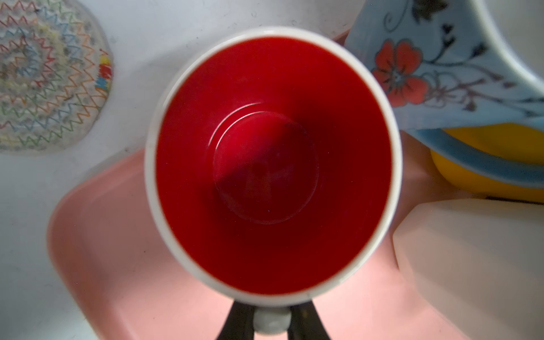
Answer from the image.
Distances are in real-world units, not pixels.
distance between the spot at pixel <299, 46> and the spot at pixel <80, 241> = 17.3 cm.
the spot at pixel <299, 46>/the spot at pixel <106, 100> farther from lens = The spot at pixel <106, 100>.
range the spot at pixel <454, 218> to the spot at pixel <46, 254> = 26.3 cm.
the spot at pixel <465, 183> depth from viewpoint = 13.7 cm.
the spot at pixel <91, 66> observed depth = 13.0 cm.
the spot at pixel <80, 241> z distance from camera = 12.8 cm.
